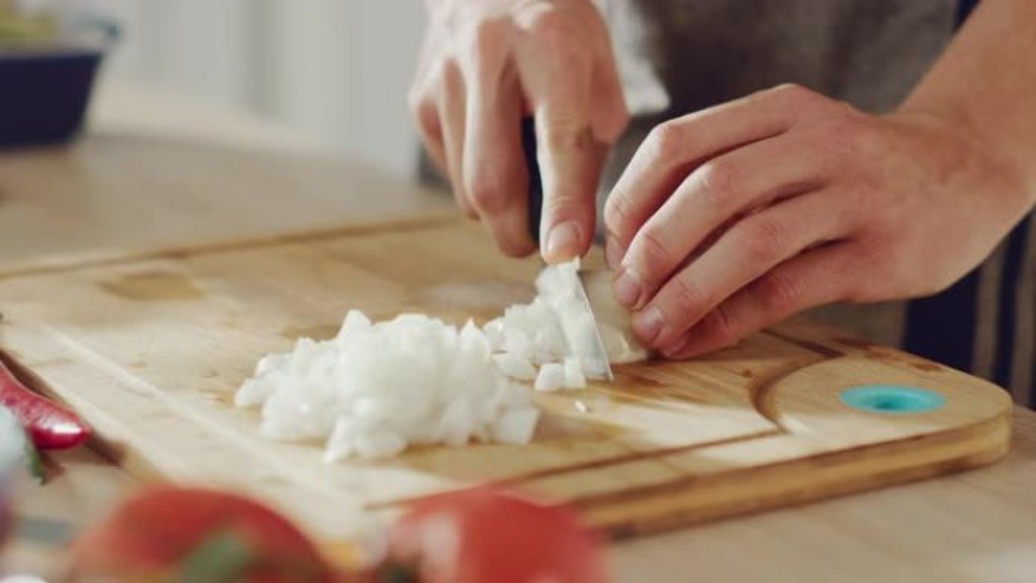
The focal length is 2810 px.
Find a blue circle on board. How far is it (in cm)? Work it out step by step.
Position in the image: (892, 399)
Edges: (841, 397), (945, 402)
Size in pixels = √((945 − 841)² + (402 − 397)²) = 104 px
Actual size ≈ 3.2 cm
Depth = focal length × actual size ÷ size in pixels = 2810 × 3.2 ÷ 104 = 86.5 cm
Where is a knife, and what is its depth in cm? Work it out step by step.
Position in the image: (567, 280)
Edges: (521, 120), (597, 377)
Size in pixels = √((597 − 521)² + (377 − 120)²) = 268 px
Actual size ≈ 8.5 cm
Depth = focal length × actual size ÷ size in pixels = 2810 × 8.5 ÷ 268 = 89.1 cm
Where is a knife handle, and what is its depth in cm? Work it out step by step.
Position in the image: (532, 176)
Edges: (527, 117), (538, 246)
Size in pixels = √((538 − 527)² + (246 − 117)²) = 129 px
Actual size ≈ 4.8 cm
Depth = focal length × actual size ÷ size in pixels = 2810 × 4.8 ÷ 129 = 104.6 cm
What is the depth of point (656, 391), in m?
0.869
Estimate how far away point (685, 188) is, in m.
0.897
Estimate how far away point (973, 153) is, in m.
0.932
